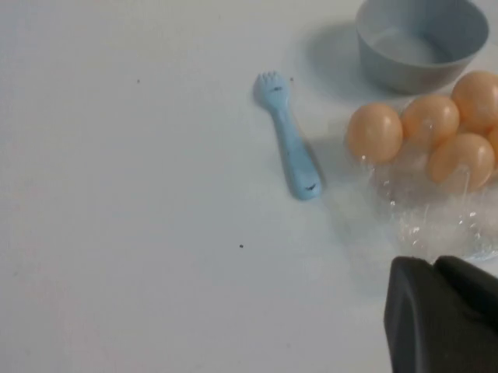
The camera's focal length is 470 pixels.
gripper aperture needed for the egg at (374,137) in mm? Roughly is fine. 42 millimetres
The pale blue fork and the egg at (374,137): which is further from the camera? the pale blue fork
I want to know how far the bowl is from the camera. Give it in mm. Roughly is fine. 489 millimetres
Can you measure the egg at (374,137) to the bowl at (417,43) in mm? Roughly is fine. 186 millimetres
